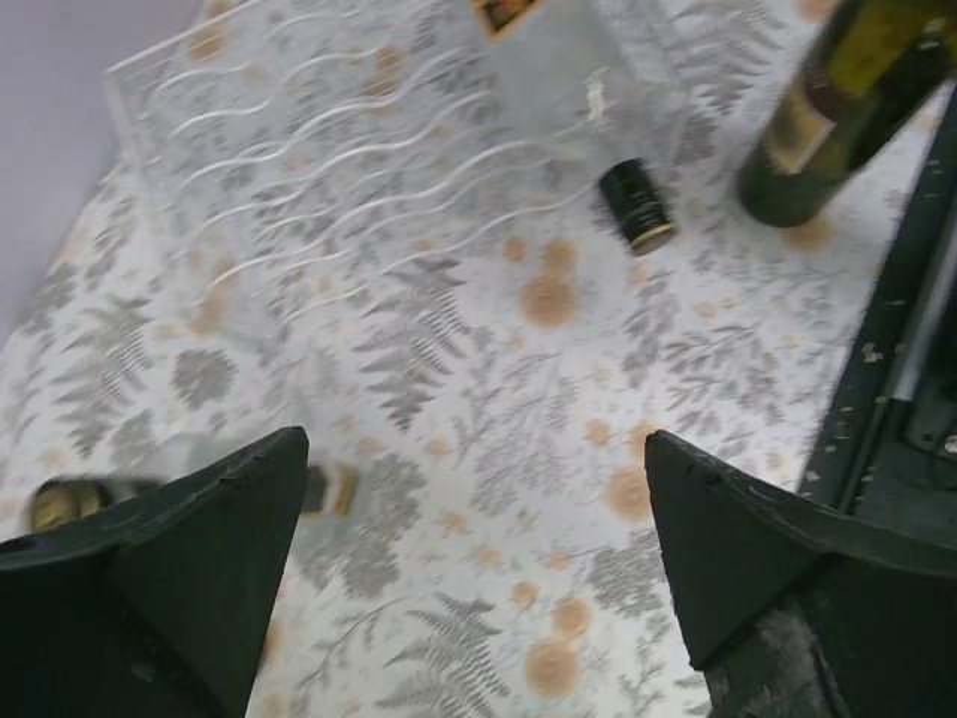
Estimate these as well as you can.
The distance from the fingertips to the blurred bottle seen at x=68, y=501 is 17.4 cm.
